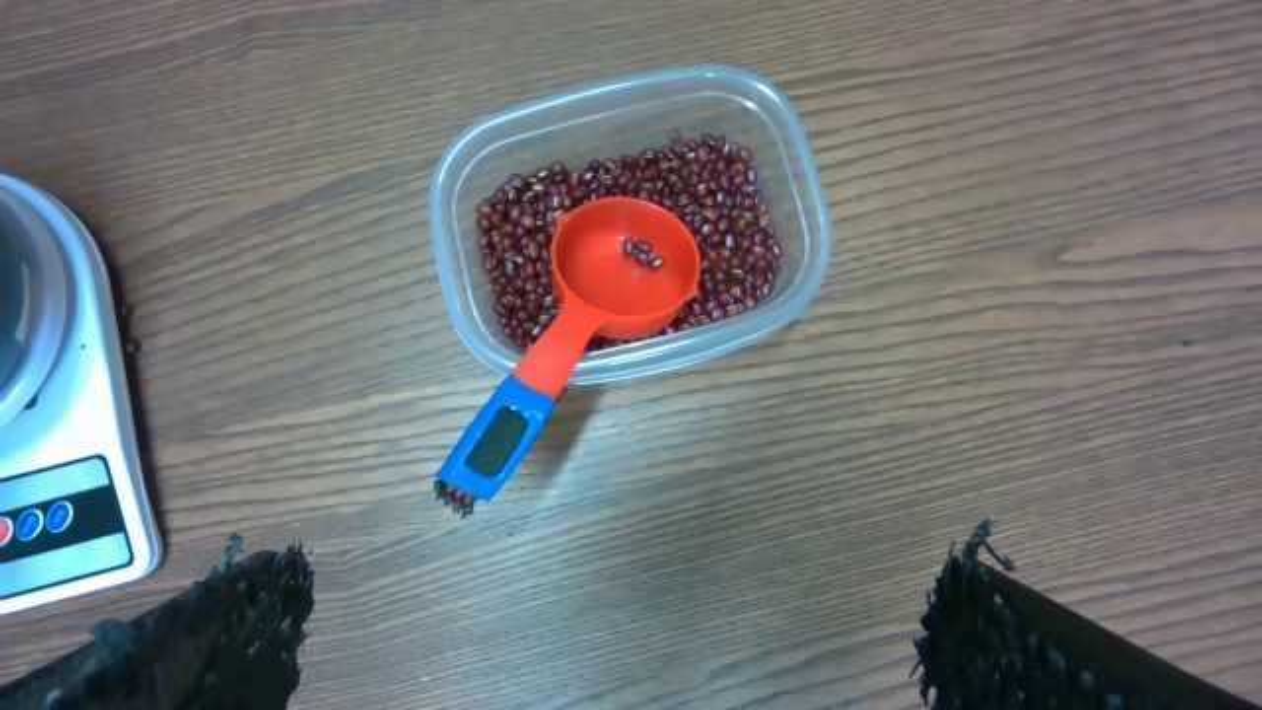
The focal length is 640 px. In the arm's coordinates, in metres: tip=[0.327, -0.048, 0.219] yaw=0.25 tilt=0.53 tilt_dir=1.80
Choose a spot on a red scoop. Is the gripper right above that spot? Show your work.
Red scoop: pixel (622, 265)
Spot straight below the gripper: (622, 469)
Offset right in the picture ≈ -0.001 m
Offset up in the picture ≈ 0.094 m
Picture right, in the arm's axes = (cos(yaw), sin(yaw)) = (cos(0.25), sin(0.25)) = (0.969, 0.247)
Picture up, in the arm's axes = (-sin(yaw), cos(yaw)) = (-0.247, 0.969)
Move = offset right × picture right + offset up × picture up = -0.001 × (0.969, 0.247) + 0.094 × (-0.247, 0.969) = (-0.024, 0.091) m
Goal = tip + move = (0.327, -0.048) + (-0.024, 0.091) = (0.303, 0.043) m
Distance to move = √((-0.024)² + 0.091²) = 0.094 m
Lined up (within 0.02 m)? 0.094 ≥ 0.02, so no
